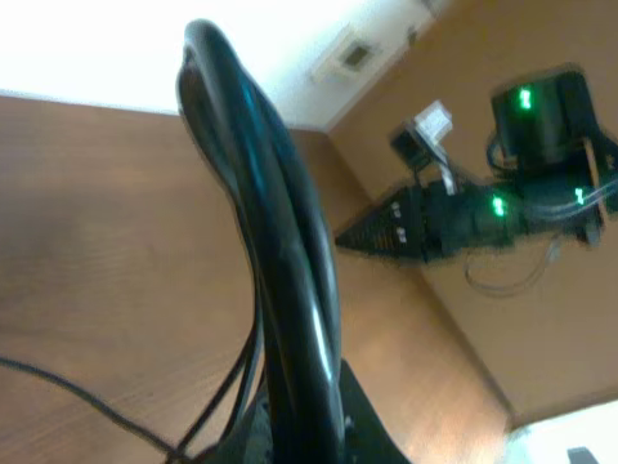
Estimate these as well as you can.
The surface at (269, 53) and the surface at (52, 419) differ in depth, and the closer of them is the surface at (52, 419).
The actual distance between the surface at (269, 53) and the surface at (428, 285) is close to 613 millimetres.
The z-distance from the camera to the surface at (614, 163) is 299 millimetres.
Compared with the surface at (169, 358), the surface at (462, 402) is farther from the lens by 337 millimetres.
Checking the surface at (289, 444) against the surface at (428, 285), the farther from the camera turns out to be the surface at (428, 285).
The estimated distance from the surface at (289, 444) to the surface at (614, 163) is 339 millimetres.
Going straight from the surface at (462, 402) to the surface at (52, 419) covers 690 millimetres.
